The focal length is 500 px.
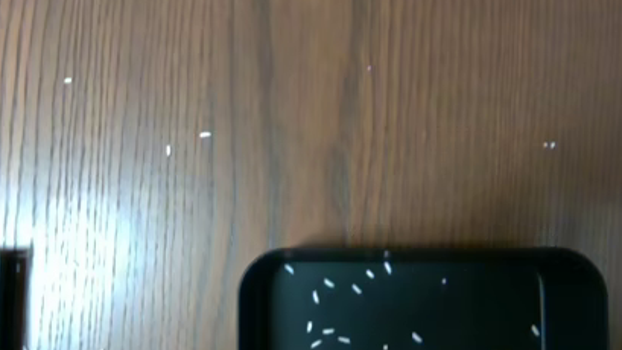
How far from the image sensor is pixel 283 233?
0.962 ft

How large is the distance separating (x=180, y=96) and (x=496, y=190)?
0.646 ft

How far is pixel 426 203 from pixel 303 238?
0.076 meters

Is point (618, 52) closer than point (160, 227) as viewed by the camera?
No

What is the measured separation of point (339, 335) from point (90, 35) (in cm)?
23.5

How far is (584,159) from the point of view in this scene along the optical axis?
0.316m

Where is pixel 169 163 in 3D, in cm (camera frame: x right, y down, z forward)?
(-8.6, -0.7, 29.1)

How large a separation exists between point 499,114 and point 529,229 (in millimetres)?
70

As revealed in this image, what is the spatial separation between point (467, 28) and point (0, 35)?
28.6 cm

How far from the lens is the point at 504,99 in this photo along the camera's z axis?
1.032 ft

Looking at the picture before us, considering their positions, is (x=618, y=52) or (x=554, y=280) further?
(x=618, y=52)

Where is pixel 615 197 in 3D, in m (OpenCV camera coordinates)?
(0.177, 0.014, 0.315)

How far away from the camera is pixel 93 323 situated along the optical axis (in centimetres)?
27.7

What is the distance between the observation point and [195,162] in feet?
0.959

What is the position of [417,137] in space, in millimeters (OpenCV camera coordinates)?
(62, -22, 307)

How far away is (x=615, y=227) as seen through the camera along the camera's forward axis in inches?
12.33

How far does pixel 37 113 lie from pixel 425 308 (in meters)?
0.260

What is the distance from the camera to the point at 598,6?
32.6 centimetres

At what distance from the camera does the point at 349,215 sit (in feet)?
0.979

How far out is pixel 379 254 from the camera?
0.286 m
